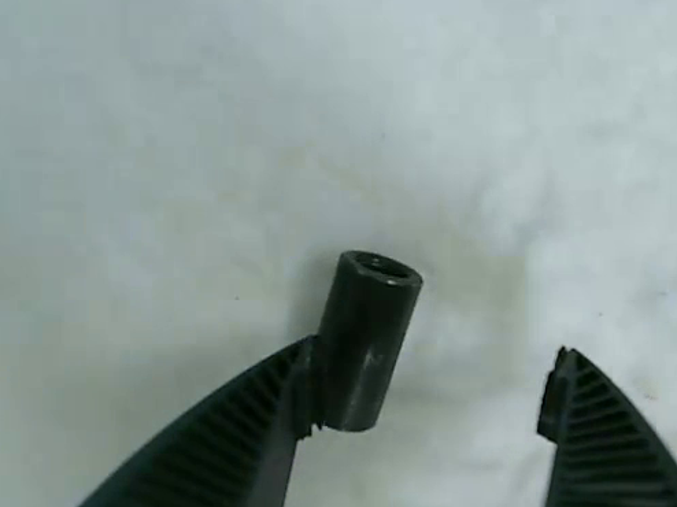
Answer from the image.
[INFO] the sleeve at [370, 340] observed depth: 131 mm
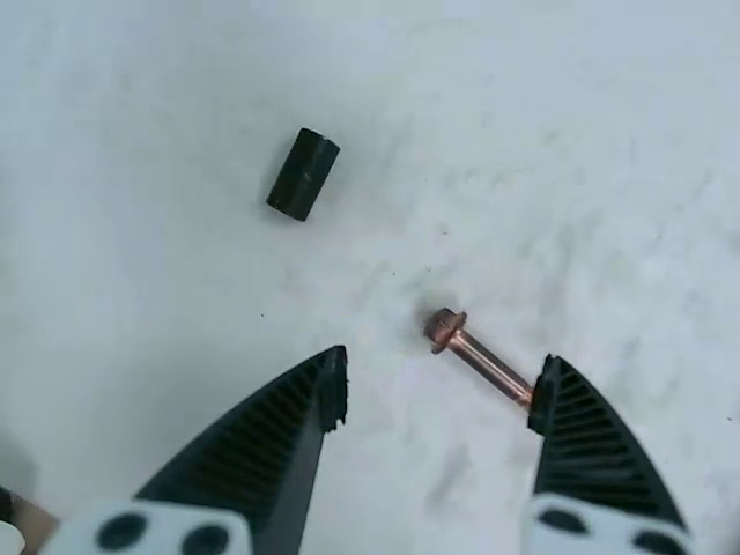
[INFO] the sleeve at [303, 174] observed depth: 222 mm
